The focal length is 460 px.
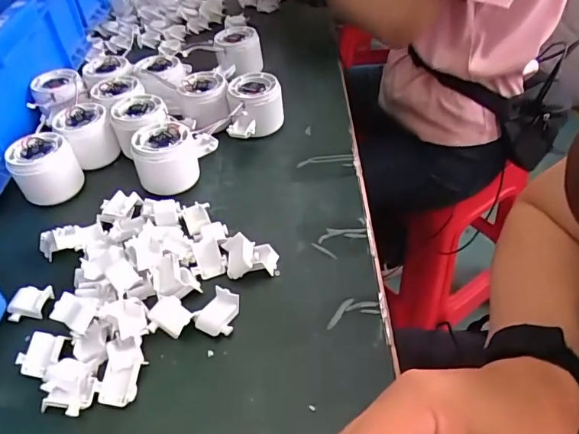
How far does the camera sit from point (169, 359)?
0.327m

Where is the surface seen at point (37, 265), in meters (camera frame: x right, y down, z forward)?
(-0.243, 0.047, 0.446)

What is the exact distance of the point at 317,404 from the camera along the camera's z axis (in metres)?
0.295

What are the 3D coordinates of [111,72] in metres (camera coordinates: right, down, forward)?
(-0.211, -0.171, 0.544)

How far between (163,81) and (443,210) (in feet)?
1.836

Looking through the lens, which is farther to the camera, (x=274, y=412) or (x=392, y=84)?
(x=392, y=84)

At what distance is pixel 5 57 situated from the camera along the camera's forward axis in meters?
0.463

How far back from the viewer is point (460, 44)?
70.0cm

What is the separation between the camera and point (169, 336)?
33.4cm

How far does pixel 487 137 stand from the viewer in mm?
739

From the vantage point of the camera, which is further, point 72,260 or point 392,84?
point 392,84

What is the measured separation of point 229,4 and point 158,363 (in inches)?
26.92

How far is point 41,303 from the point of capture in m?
0.354

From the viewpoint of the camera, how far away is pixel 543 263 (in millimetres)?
342

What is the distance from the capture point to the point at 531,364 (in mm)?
236

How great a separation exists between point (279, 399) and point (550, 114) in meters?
0.663

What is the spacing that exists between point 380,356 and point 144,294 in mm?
186

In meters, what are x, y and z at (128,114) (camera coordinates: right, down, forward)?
(-0.166, -0.106, 0.475)

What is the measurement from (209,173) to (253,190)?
56mm

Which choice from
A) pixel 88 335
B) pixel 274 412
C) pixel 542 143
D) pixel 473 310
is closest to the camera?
pixel 274 412

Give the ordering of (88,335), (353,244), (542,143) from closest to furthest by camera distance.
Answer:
(88,335) < (353,244) < (542,143)

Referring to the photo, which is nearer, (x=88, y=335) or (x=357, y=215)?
(x=88, y=335)

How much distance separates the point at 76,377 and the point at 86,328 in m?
0.039
